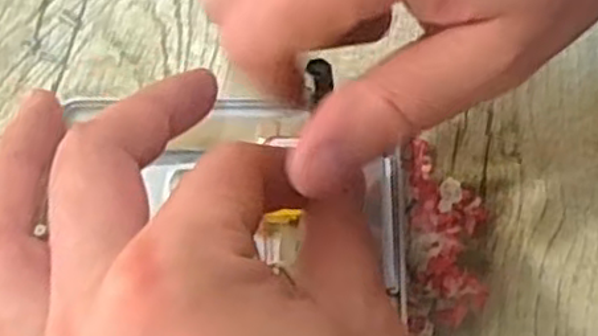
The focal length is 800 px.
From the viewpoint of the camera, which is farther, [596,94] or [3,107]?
[3,107]

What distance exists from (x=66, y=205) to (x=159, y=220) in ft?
0.10

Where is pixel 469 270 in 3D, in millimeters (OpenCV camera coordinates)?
(59, 36, 279)

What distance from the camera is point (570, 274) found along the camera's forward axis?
0.27 m

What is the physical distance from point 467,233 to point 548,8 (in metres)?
0.11

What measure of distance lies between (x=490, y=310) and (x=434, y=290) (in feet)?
0.07

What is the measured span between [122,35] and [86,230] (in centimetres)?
15.2

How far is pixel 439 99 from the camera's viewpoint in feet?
0.66

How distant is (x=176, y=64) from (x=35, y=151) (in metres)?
0.10

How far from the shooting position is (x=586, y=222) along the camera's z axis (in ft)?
0.91

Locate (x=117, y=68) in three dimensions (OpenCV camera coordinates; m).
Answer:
(-0.071, -0.041, 0.336)

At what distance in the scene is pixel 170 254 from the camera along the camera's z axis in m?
0.18

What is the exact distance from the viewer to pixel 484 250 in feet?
0.92

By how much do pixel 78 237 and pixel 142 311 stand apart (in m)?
0.04

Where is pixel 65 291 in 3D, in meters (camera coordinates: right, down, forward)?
(-0.052, 0.028, 0.200)

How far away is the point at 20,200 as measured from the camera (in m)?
0.23

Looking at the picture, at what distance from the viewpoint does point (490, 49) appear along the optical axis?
0.20 meters

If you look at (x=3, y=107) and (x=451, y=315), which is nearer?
(x=451, y=315)

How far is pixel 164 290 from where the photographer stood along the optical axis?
18.1 centimetres

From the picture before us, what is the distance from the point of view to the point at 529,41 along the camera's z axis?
7.75 inches
